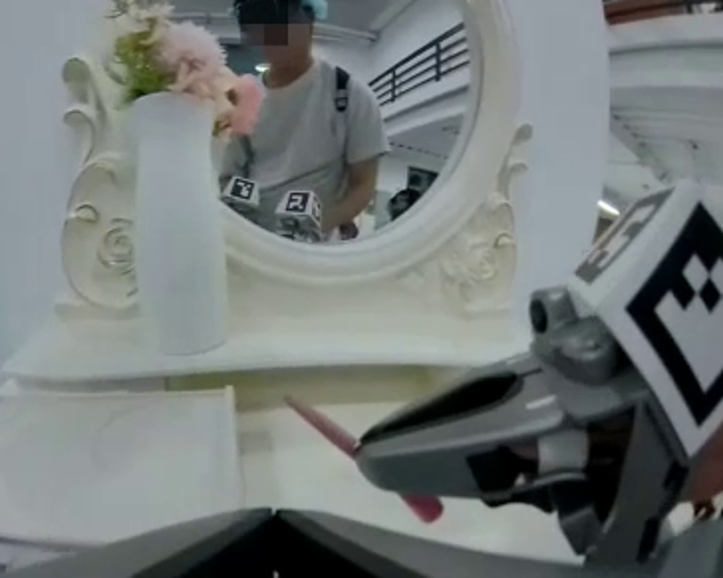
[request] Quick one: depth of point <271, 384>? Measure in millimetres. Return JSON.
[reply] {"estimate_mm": 383}
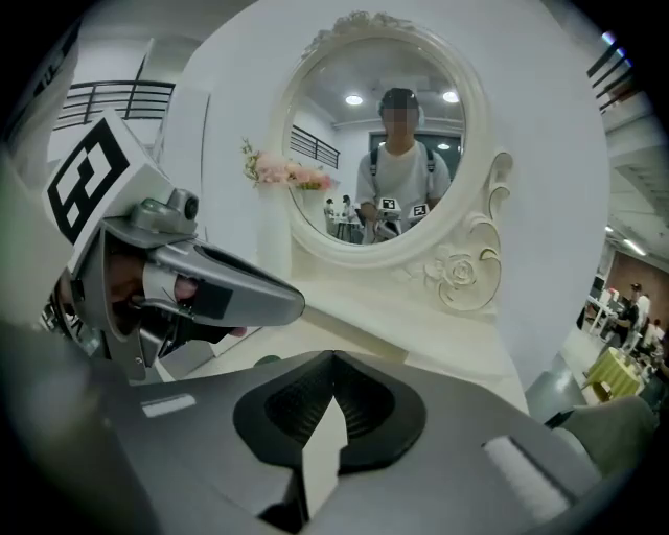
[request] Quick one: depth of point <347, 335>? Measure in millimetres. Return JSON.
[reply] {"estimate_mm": 349}
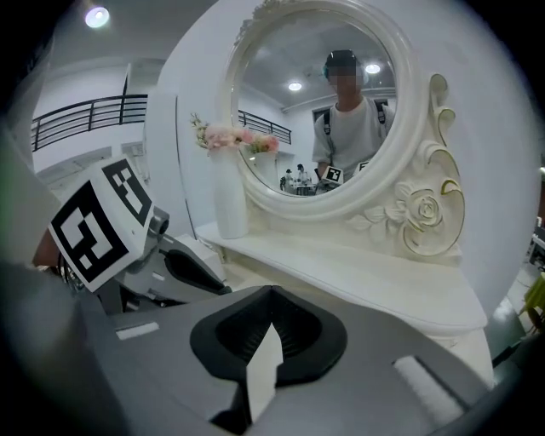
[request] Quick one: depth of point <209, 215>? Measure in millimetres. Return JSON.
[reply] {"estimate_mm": 717}
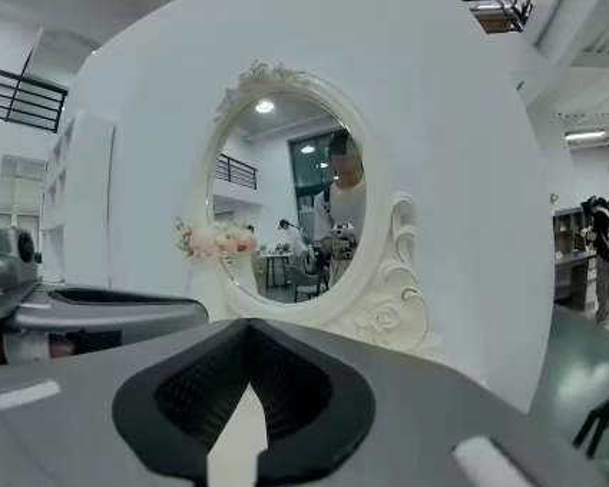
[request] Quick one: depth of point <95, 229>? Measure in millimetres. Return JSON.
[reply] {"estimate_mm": 809}
